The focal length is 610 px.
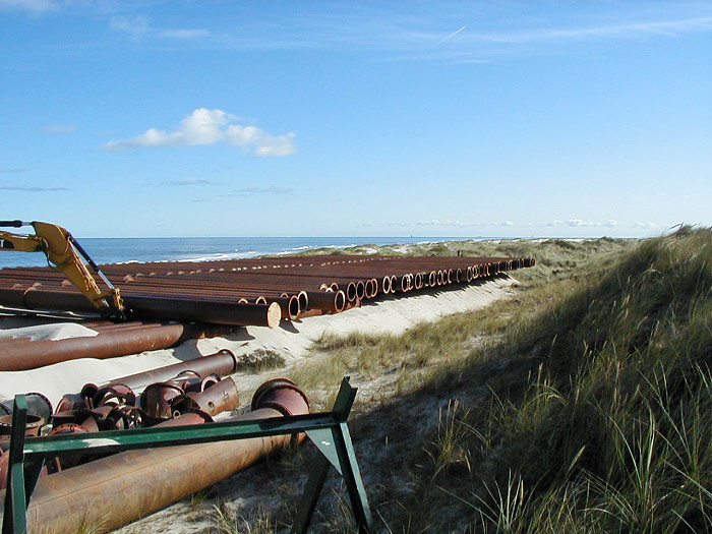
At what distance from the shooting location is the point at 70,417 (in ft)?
18.7

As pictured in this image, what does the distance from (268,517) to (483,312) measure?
10.2 metres

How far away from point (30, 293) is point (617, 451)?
12.2 metres

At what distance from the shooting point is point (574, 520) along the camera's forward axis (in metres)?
3.14

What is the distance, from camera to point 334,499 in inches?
171

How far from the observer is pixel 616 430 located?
3.51 meters

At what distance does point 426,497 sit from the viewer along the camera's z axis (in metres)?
3.92

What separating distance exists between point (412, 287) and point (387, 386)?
9772 millimetres

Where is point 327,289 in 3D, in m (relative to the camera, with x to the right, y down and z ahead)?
(-0.61, 0.47, 12.89)

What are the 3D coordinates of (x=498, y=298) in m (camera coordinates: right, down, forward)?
(4.76, 1.05, 20.28)

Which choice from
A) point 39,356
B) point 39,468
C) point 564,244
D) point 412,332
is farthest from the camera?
point 564,244

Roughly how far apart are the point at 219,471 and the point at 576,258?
3037cm

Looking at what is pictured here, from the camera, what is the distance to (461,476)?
4.07 m

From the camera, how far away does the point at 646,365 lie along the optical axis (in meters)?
4.07

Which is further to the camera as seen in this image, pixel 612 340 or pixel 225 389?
pixel 225 389

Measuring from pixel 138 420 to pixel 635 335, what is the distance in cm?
458

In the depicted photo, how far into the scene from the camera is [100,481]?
3.87 m

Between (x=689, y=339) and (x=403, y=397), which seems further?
(x=403, y=397)

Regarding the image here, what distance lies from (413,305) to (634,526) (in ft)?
44.3

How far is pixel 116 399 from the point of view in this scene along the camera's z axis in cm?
717

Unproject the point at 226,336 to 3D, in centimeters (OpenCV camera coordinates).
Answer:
(-236, 126, 1111)

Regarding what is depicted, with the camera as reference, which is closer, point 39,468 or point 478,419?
point 39,468

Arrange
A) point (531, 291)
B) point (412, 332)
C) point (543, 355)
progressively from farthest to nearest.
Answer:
point (531, 291) > point (412, 332) > point (543, 355)
